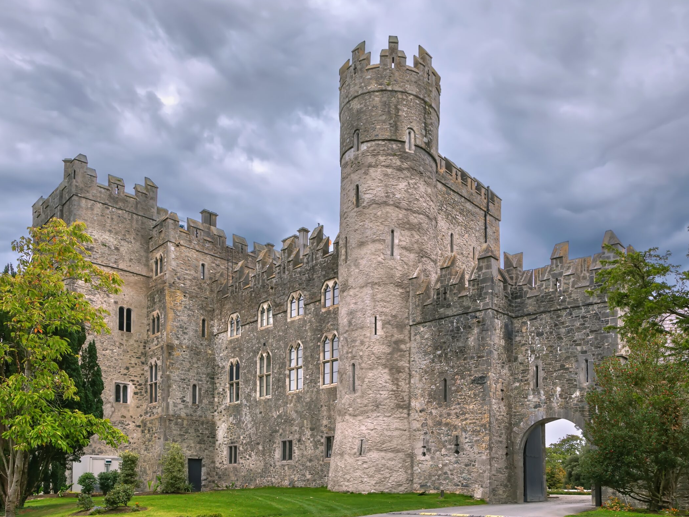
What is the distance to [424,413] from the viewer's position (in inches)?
1105

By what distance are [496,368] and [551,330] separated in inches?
97.1

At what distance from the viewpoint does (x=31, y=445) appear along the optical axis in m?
18.3

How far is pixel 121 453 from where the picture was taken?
2897 cm

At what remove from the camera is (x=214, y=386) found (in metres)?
40.5

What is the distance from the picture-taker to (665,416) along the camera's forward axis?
66.1 feet

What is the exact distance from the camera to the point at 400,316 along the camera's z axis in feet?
96.7

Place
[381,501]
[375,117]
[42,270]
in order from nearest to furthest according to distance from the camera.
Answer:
[42,270]
[381,501]
[375,117]

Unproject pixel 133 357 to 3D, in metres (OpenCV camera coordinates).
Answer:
(-11.83, 5.56, 40.65)

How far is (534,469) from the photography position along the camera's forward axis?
1125 inches

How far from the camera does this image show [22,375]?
711 inches

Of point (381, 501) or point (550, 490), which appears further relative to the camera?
point (550, 490)

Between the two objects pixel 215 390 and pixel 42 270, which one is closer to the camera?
pixel 42 270

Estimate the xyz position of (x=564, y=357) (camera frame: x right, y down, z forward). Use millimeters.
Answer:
(7878, 3559, 25552)

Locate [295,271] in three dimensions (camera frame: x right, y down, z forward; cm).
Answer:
(-248, 67, 3611)

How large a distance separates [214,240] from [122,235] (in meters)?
5.29

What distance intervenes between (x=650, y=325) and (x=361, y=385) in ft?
48.5

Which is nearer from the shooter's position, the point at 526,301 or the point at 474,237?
the point at 526,301

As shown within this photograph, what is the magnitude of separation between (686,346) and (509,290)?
13.1 meters

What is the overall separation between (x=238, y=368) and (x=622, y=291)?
24007 mm

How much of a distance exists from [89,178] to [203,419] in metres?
15.0

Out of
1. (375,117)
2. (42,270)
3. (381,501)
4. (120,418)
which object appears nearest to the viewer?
(42,270)

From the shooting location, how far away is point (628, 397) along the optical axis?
66.8 ft
